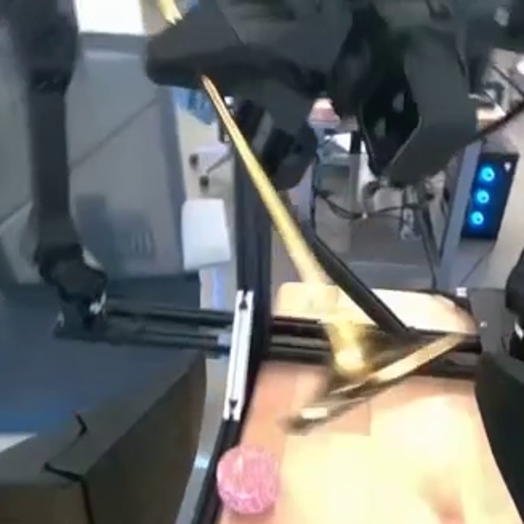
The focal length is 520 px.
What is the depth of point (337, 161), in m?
3.142
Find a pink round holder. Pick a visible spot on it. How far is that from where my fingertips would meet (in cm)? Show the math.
Where the fingertips would meet: at (350, 374), depth: about 10.9 cm
Pink round holder: at (249, 478), depth: about 49.9 cm
Forward = object depth - fingertip depth = 49.9 - 10.9 = 39.0 cm
Right of the fingertips: about -5.9 cm
Down from the fingertips: about 16.7 cm
Total distance = sqrt(forward^2 + right^2 + down^2) = sqrt(39.0^2 + (-5.9)^2 + 16.7^2) = 42.8 cm
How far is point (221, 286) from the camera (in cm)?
107.3
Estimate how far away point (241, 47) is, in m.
0.213
